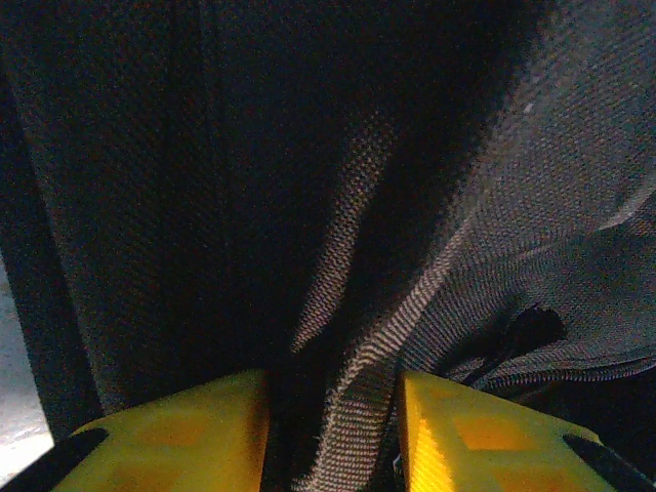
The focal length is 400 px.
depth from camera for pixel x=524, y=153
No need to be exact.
approx. 3 inches
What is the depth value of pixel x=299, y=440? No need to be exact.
approx. 3 inches
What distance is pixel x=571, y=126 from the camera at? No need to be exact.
approx. 3 inches
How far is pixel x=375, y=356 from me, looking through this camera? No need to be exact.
approx. 3 inches
